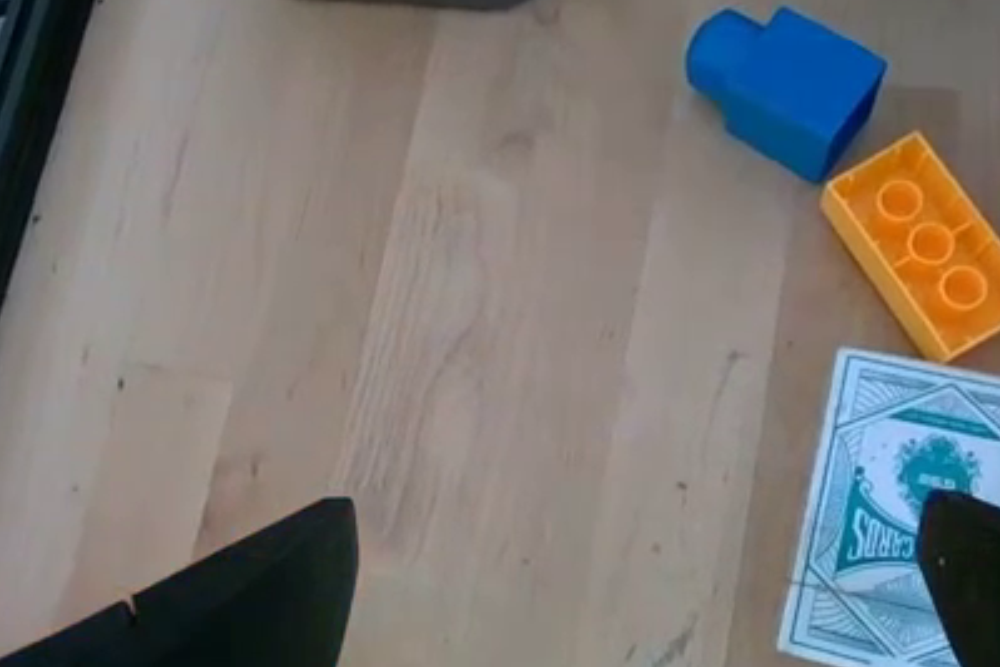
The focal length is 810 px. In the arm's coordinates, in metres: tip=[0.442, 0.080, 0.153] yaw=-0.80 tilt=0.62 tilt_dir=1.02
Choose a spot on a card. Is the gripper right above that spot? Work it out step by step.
Card: pixel (865, 522)
Going straight down, the gripper lands at: (677, 557)
Error right in the picture ≈ 0.054 m
Error up in the picture ≈ 0.008 m
Picture right, in the arm's axes = (cos(yaw), sin(yaw)) = (cos(-0.80), sin(-0.80)) = (0.697, -0.717)
Picture up, in the arm's axes = (-sin(yaw), cos(yaw)) = (0.717, 0.697)
Move = error right × picture right + error up × picture up = 0.054 × (0.697, -0.717) + 0.008 × (0.717, 0.697) = (0.043, -0.033) m
Target = tip + move = (0.442, 0.080) + (0.043, -0.033) = (0.485, 0.047) m
Length of the move = √(0.043² + (-0.033)²) = 0.054 m
Lined up (within 0.02 m)? 0.054 ≥ 0.02, so no
